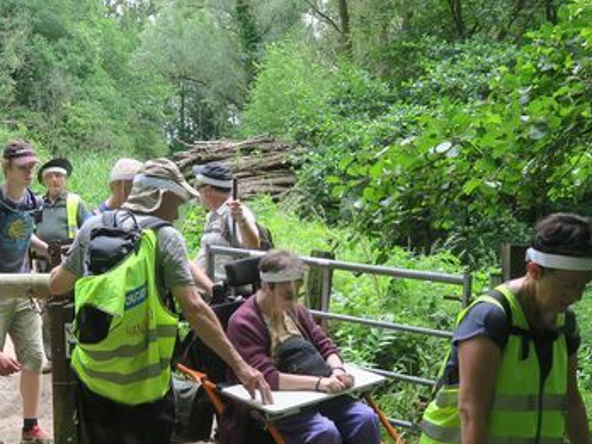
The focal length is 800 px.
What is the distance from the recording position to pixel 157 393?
3450 millimetres

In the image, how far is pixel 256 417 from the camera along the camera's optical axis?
148 inches

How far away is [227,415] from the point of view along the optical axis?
12.6 ft

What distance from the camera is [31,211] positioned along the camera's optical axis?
534cm

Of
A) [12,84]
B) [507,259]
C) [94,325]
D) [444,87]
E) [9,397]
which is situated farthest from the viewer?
[12,84]

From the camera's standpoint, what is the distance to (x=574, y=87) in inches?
153

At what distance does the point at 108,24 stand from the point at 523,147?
1312 inches

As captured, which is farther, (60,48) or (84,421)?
(60,48)

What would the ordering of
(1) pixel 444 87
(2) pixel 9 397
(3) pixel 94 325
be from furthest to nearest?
(1) pixel 444 87, (2) pixel 9 397, (3) pixel 94 325

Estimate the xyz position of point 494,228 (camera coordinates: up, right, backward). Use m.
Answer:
(-0.12, 3.11, -12.87)

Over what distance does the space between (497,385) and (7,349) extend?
600cm

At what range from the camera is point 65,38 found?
30.8 metres

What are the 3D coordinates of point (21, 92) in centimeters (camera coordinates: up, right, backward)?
(452, -966, -2832)

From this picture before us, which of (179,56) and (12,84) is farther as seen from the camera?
(179,56)

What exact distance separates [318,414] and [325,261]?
4.15 ft

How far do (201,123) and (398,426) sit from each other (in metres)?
31.8

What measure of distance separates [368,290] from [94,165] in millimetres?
15074

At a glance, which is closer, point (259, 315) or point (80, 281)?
point (80, 281)

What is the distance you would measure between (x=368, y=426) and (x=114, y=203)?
2.40 meters

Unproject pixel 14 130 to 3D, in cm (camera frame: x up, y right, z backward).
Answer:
(294, -906, -2580)

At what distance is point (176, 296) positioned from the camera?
3.49 meters

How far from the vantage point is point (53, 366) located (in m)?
4.07

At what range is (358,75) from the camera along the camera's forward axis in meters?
18.1
